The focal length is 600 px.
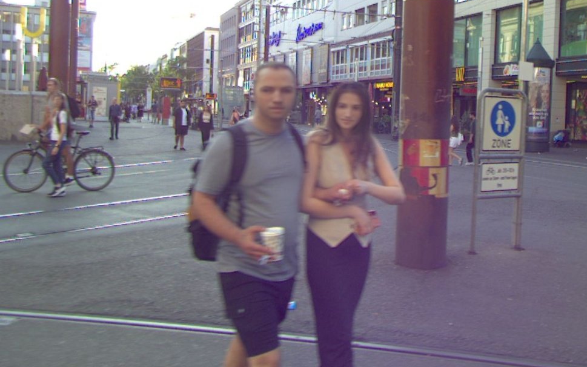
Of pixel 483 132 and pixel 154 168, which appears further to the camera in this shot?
pixel 154 168

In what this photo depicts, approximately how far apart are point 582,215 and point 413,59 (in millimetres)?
4951

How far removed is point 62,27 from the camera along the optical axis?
16.2m

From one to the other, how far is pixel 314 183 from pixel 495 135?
418 cm

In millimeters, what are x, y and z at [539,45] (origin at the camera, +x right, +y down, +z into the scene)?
(12167, -6539, 28219)

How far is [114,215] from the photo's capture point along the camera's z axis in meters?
8.27

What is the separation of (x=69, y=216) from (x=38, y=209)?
695 mm

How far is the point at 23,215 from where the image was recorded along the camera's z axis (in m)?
7.96

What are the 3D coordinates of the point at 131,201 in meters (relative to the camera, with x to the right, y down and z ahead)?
(-2.40, 0.25, 9.15)

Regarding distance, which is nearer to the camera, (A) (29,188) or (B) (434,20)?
(B) (434,20)

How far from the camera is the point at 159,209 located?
854 centimetres

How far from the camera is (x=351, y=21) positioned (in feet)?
184

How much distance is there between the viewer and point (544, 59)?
28073 millimetres

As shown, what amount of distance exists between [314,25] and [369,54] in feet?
51.2

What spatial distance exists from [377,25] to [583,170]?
35129 millimetres

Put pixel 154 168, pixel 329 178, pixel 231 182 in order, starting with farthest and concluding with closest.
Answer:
pixel 154 168
pixel 329 178
pixel 231 182

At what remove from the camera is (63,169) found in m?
10.1

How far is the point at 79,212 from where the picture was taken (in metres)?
8.33

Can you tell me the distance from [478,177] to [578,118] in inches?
1339

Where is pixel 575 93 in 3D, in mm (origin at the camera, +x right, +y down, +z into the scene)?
(17753, -5396, 36065)

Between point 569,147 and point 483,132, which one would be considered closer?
point 483,132

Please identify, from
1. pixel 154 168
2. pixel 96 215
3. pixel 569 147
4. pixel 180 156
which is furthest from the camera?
pixel 569 147

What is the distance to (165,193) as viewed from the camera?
1009cm
